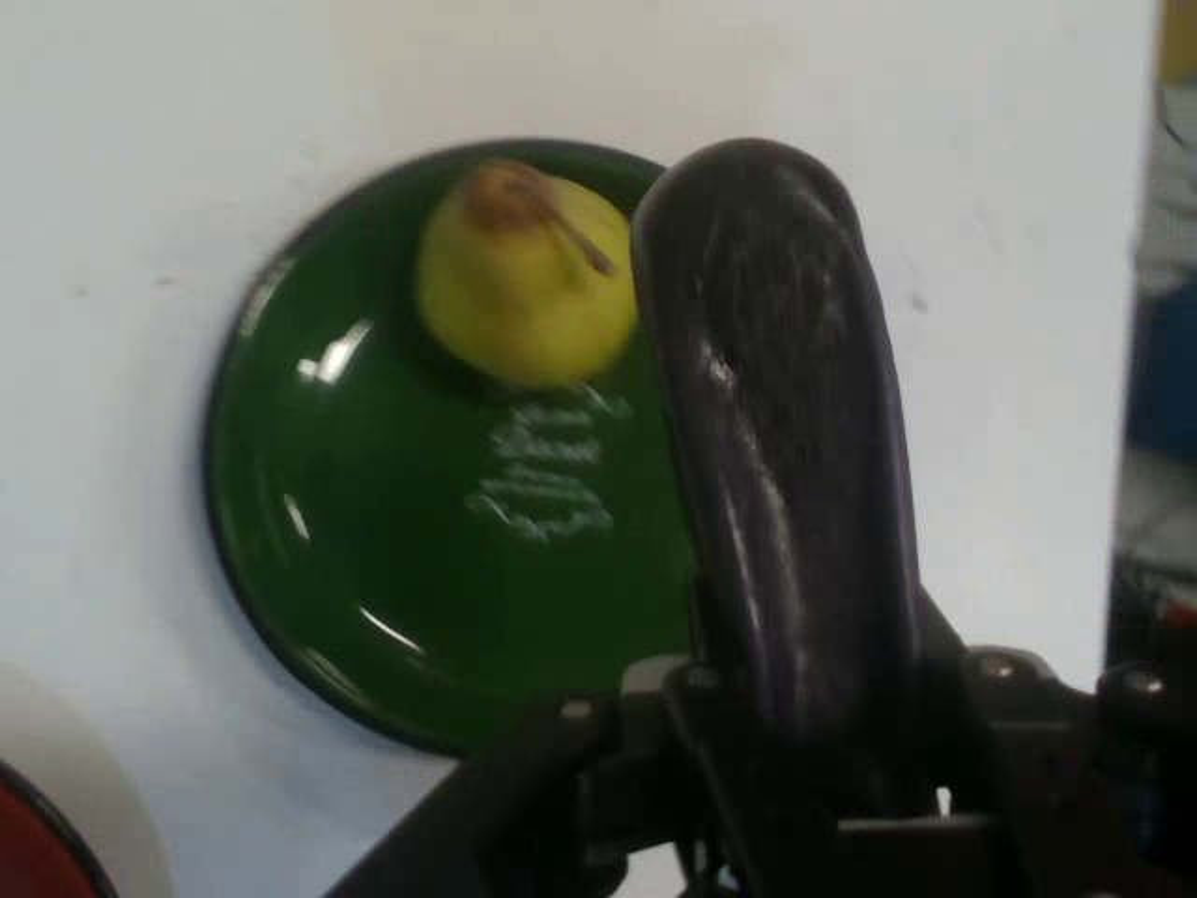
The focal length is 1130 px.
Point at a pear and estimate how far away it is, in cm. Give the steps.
Pixel: (526, 290)
Endpoints: (427, 227), (633, 329)
Size in pixels = sqrt((633 - 427)**2 + (329 - 227)**2) = 230 px
True size ~ 7.8 cm
Distance from the camera = focal length * true size / size in pixels = 1130 * 7.8 / 230 = 38.3 cm
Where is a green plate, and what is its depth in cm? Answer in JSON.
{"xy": [451, 550], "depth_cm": 40.5}
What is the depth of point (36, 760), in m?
0.381
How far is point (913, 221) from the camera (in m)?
0.455
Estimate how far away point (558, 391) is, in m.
0.420
